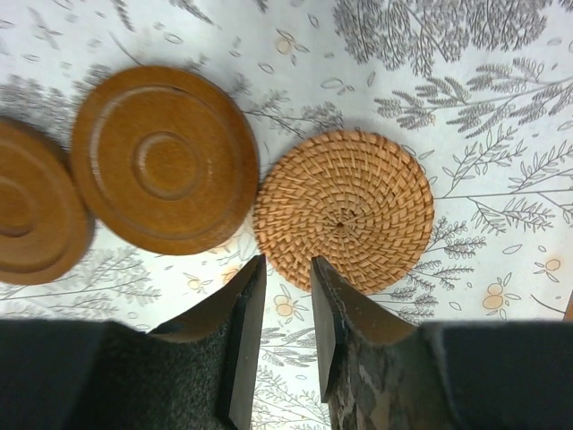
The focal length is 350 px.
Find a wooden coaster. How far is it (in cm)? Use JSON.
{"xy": [166, 161], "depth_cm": 20.0}
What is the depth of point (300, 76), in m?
0.19
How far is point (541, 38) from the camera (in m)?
0.17
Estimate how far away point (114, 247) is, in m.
0.23
